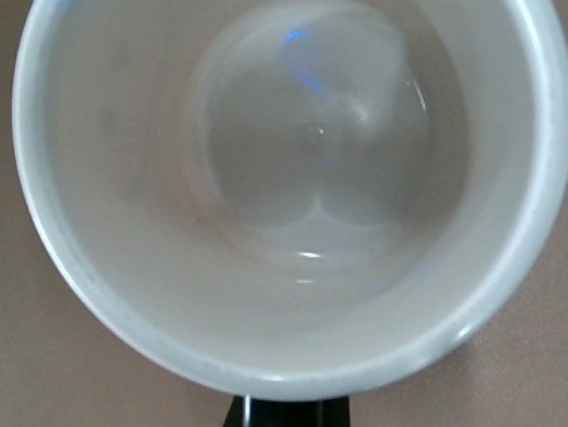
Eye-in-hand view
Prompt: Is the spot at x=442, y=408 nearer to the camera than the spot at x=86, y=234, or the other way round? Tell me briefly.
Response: The spot at x=86, y=234, it seems.

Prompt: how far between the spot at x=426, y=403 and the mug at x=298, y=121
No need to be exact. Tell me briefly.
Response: Roughly 101 millimetres.

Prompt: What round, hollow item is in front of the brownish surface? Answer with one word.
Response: cup

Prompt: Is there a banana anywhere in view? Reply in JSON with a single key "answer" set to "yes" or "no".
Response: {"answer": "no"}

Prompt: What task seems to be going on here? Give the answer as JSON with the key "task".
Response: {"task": "reaching for or handling a white cup"}

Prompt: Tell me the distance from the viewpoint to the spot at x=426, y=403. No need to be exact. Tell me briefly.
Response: Maybe 185 millimetres.

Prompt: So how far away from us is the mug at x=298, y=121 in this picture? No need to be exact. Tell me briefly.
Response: Approximately 183 millimetres.

